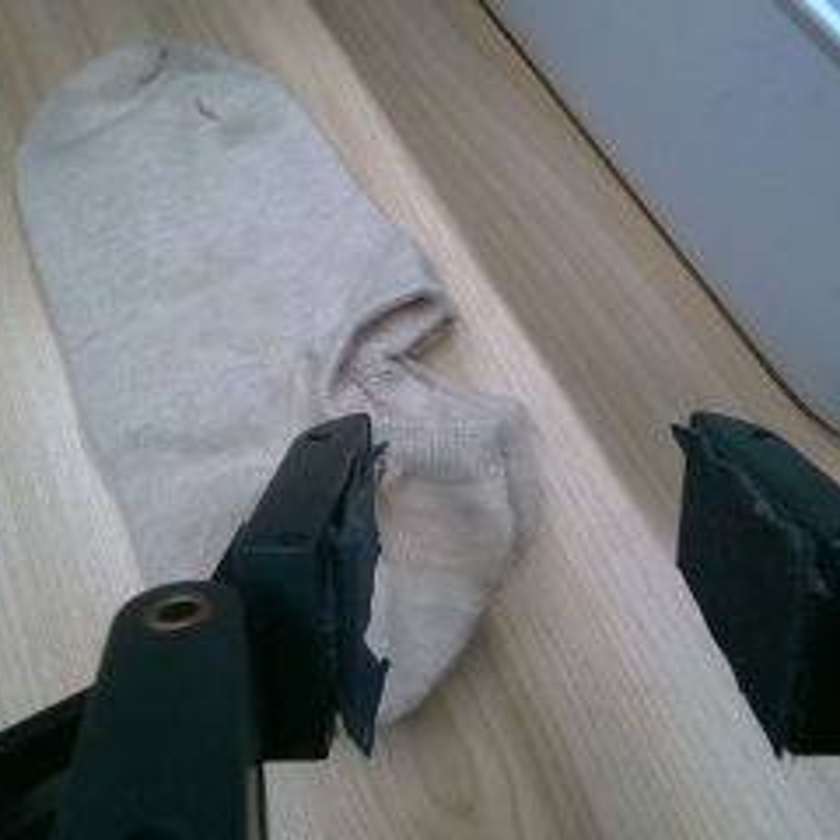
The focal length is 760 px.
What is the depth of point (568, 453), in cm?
17.1
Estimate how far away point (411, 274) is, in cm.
17.9
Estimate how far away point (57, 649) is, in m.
0.153
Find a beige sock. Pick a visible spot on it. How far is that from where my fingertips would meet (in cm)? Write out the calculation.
Where the fingertips would meet: at (524, 464), depth ≈ 11.2 cm
Beige sock: at (246, 299), depth ≈ 18.6 cm
Forward = object depth − fingertip depth = 18.6 − 11.2 = 7.4 cm
Right of the fingertips ≈ -6.2 cm
Down from the fingertips ≈ -3.6 cm
Straight-line distance = √(forward² + right² + down²) = √(7.4² + (-6.2)² + (-3.6)²) = 10.3 cm
